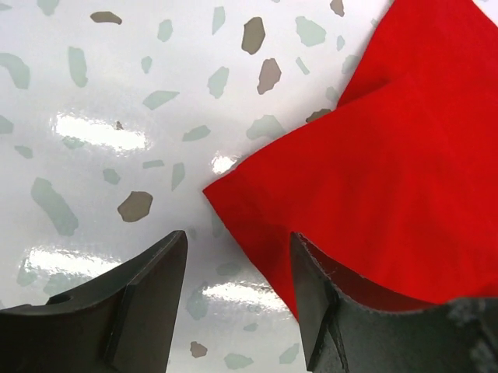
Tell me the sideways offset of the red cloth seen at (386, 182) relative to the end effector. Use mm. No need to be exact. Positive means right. +86
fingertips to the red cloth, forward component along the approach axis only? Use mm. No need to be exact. 39
